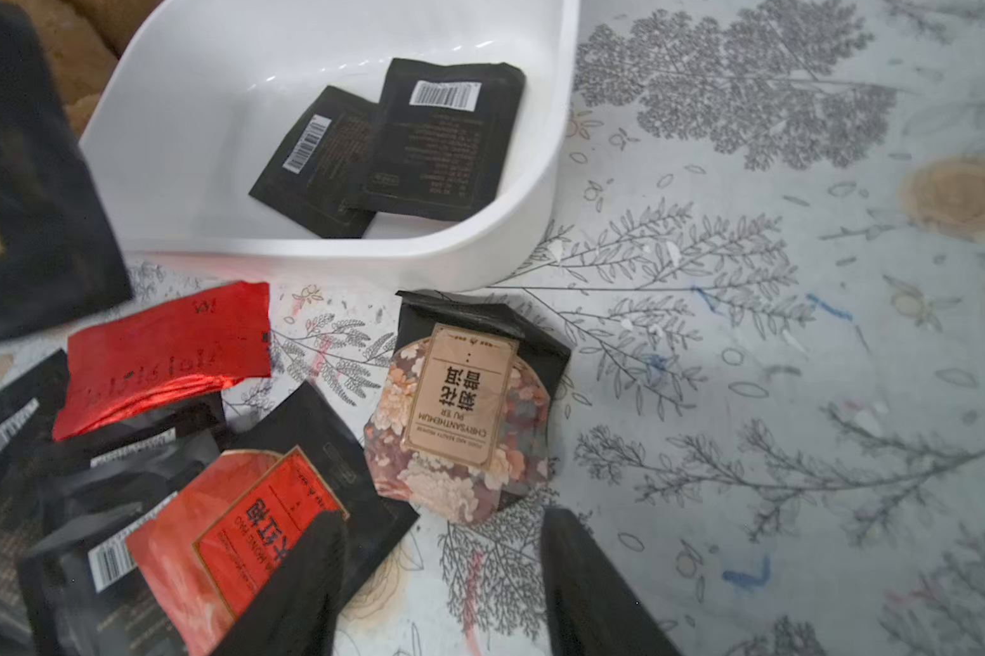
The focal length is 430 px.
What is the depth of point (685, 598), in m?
0.134
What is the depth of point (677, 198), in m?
0.178
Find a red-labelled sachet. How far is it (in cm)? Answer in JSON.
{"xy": [184, 348], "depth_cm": 20.3}
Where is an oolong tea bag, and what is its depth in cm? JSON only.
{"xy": [455, 430], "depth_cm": 16.6}
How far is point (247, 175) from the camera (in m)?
0.264
